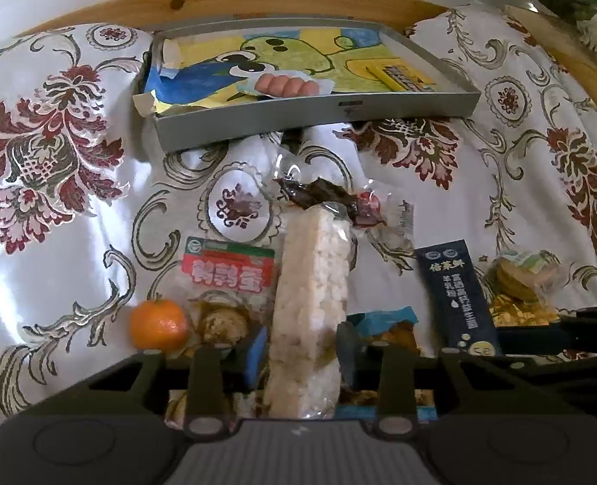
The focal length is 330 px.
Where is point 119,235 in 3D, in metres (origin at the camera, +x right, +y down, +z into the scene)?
(-0.137, -0.007, 0.220)

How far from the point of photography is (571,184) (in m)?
0.256

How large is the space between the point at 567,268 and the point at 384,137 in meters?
0.219

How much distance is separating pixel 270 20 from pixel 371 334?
0.443 m

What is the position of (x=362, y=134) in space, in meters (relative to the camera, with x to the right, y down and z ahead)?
(0.061, -0.105, 0.297)

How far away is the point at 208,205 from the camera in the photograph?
0.230 m

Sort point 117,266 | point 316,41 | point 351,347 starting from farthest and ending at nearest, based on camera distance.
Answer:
1. point 316,41
2. point 117,266
3. point 351,347

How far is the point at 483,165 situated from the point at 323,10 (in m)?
0.339

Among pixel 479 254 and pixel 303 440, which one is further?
pixel 479 254

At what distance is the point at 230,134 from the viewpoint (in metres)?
0.259

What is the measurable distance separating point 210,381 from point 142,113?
22.6 centimetres

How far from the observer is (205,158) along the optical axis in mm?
268

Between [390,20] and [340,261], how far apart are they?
19.02 inches

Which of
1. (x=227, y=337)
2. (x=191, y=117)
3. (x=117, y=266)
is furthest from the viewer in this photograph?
(x=191, y=117)

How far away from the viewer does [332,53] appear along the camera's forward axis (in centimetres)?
39.5

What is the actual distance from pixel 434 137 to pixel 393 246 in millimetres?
130

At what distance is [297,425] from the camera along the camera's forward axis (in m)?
0.059

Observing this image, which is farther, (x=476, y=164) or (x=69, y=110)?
(x=476, y=164)

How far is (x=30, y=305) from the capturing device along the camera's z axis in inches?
5.85

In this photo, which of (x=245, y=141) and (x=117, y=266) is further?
(x=245, y=141)

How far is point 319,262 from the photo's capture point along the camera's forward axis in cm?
17.9

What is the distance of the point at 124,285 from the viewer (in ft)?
0.652

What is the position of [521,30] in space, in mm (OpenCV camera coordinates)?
(336, -327, 322)
